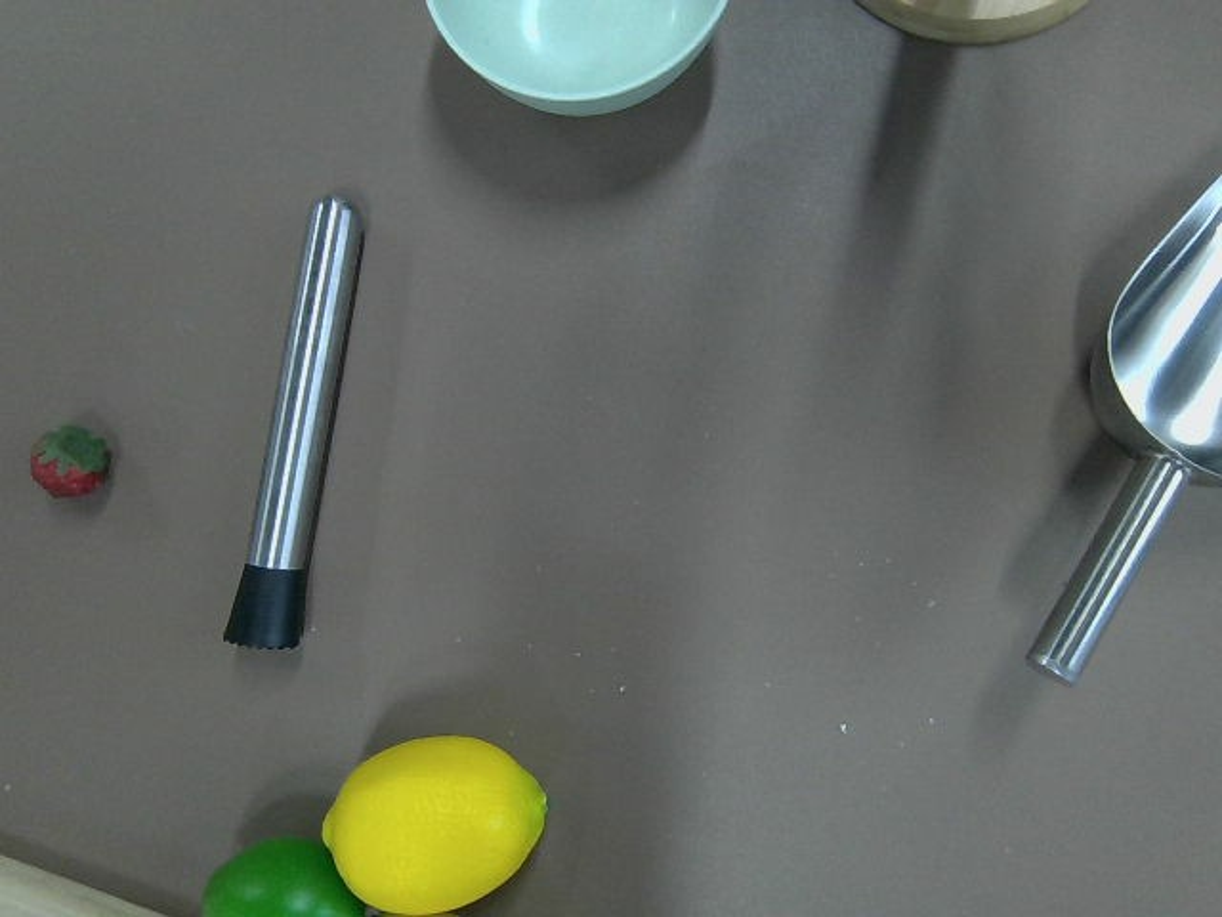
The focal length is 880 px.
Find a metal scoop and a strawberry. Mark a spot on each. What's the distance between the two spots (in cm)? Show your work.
Metal scoop: pixel (1156, 363), depth: about 35.2 cm
Strawberry: pixel (69, 459), depth: about 39.9 cm
Gap in the image plane: about 46.5 cm
Depth gap = 39.9 - 35.2 = 4.7 cm
Total distance = sqrt(gap in the image plane^2 + depth gap^2) = sqrt(46.5^2 + 4.7^2) = 46.7 cm
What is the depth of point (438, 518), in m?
0.41
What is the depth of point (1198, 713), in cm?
36.7
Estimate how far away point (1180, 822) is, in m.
0.36
